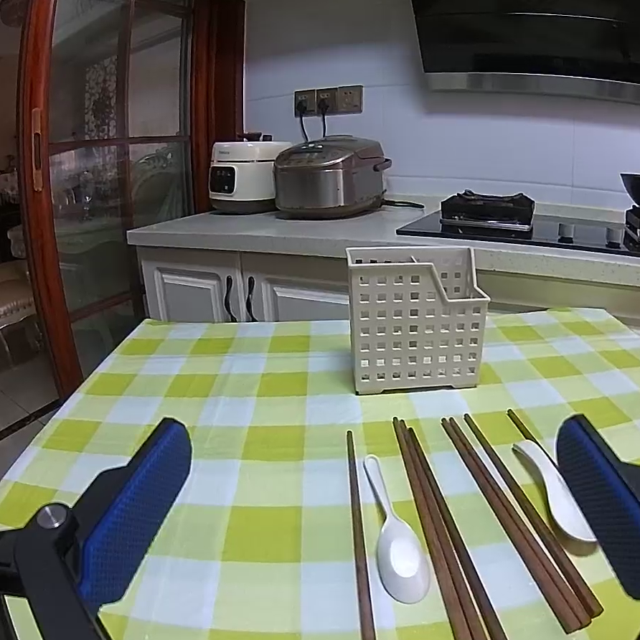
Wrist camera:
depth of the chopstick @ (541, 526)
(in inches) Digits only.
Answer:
11.1
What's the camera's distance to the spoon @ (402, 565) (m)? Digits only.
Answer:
0.246
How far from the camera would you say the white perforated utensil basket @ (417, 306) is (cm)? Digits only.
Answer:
45.4
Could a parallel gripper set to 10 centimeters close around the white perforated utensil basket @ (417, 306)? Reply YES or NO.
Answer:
NO.
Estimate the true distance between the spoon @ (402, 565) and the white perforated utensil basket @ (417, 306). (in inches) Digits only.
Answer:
10.5
